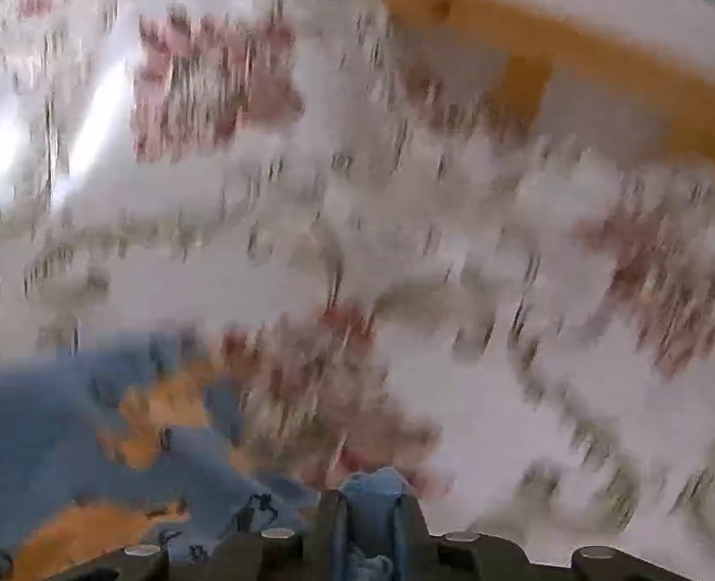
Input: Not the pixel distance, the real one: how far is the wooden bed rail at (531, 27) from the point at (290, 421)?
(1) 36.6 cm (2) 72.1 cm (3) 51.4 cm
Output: 3
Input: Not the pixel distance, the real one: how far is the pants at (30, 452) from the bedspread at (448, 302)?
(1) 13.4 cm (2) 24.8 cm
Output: 2
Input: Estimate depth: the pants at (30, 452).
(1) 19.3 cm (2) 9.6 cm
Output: 1
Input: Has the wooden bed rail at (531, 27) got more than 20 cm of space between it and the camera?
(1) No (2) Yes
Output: 2
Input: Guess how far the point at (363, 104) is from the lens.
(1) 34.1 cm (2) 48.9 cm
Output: 2
